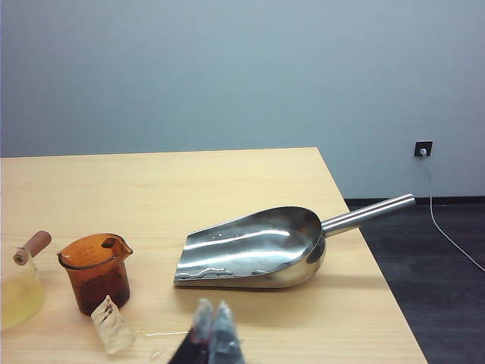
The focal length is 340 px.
Question: Camera-to-steel scoop located at [254, 251] range?
a. 135 mm b. 229 mm c. 662 mm d. 390 mm
Answer: d. 390 mm

Question: Quick one: is the steel scoop located at [254, 251] leftward of the tool tip?
a. Yes b. No
Answer: b. No

